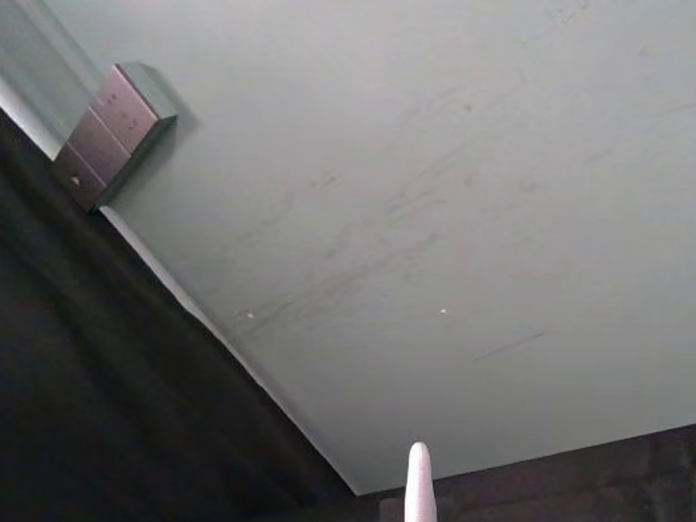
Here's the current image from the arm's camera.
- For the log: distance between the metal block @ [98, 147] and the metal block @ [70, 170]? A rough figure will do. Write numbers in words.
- nine centimetres
